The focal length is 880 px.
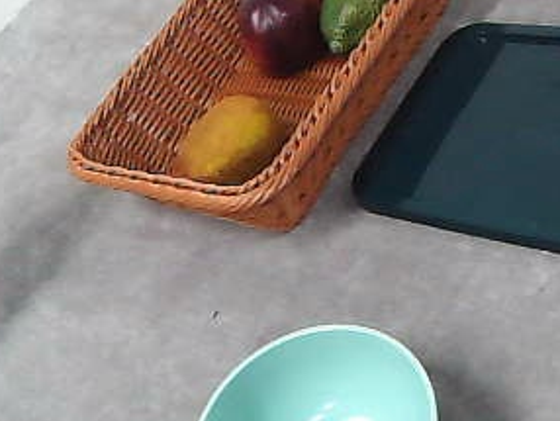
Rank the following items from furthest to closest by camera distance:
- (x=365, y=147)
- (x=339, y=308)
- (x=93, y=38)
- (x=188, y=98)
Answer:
(x=93, y=38) → (x=188, y=98) → (x=365, y=147) → (x=339, y=308)

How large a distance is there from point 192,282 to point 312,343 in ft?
0.52

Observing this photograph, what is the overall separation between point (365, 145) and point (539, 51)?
0.12 m

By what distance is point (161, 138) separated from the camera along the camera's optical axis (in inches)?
25.84

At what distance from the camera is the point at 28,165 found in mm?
747

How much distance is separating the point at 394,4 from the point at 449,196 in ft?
0.42

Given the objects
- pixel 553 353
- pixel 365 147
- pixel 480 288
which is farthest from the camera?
pixel 365 147

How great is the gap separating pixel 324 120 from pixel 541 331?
178 mm

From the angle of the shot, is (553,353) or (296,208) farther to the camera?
(296,208)

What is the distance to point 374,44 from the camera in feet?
1.80

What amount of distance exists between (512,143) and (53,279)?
0.33 meters

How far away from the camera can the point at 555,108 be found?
532 millimetres

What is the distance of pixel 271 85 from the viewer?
0.66m

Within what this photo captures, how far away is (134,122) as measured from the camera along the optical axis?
0.65m

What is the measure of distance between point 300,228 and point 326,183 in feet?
0.12

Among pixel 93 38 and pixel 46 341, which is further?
pixel 93 38

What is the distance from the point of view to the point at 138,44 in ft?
2.63

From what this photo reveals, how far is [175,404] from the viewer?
0.51m

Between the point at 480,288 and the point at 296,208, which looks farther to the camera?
the point at 296,208

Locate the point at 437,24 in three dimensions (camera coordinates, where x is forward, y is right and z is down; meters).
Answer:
(0.640, 0.111, -0.130)

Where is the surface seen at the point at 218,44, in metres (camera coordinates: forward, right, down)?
(0.683, -0.046, -0.124)

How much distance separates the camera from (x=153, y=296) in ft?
1.89

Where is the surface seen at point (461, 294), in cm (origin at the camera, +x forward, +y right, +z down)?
(47.4, 9.8, 4.5)
